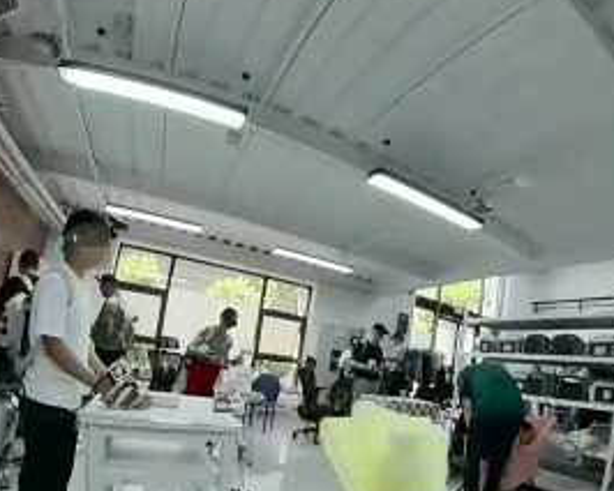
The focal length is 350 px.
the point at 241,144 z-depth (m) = 3.21
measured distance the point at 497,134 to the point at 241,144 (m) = 2.06
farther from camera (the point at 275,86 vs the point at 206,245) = point at 206,245
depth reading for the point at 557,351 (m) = 2.61
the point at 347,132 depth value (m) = 2.81
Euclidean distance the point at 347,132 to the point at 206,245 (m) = 3.46
